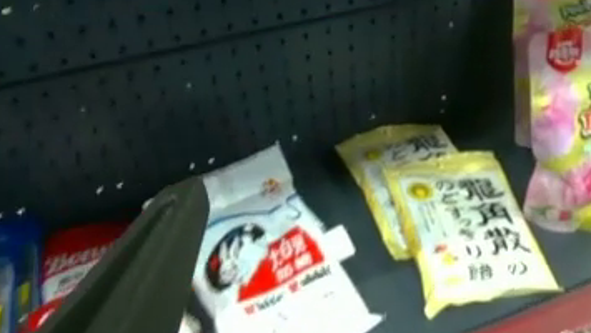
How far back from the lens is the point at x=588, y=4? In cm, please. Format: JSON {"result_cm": 57.1}
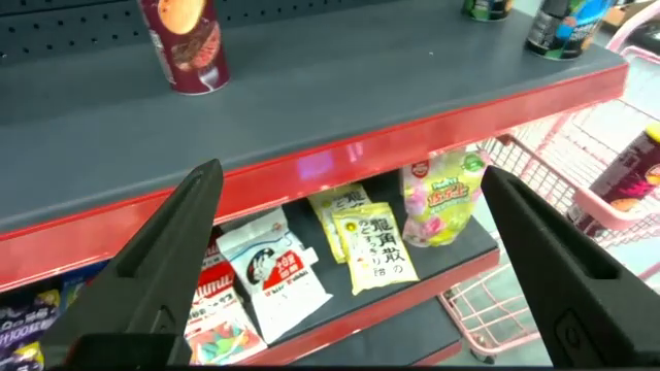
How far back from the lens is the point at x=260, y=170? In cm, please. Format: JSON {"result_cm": 28.0}
